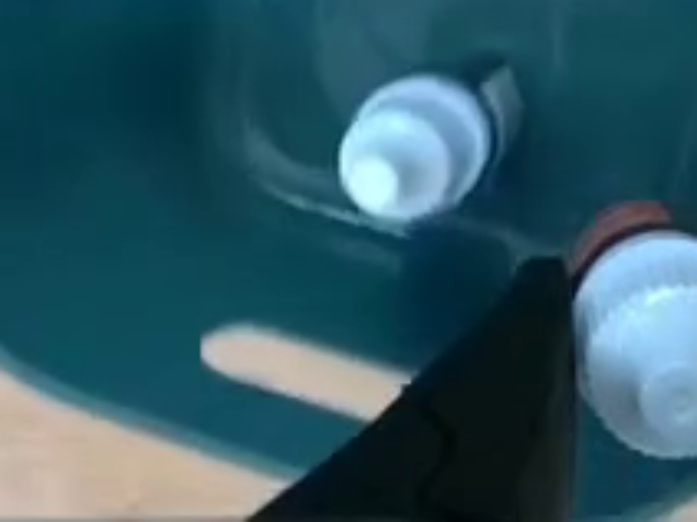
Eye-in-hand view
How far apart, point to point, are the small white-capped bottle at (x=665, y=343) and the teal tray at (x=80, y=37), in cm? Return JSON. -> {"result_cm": 10.2}
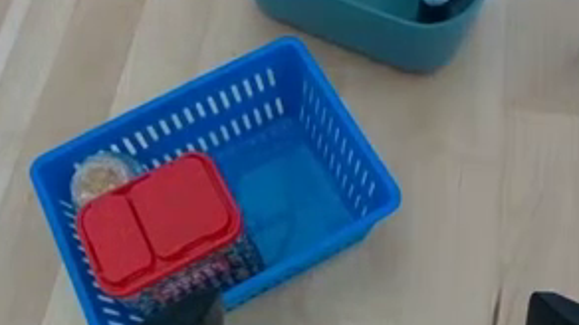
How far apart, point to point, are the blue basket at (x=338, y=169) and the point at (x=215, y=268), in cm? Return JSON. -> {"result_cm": 9.6}
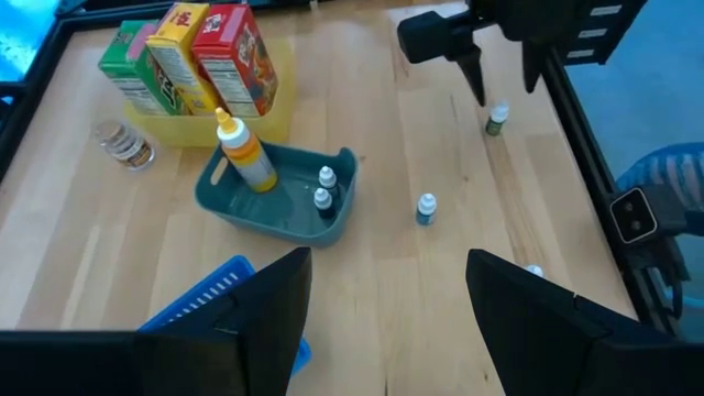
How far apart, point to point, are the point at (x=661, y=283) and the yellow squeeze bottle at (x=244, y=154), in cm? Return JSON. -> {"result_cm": 41.5}
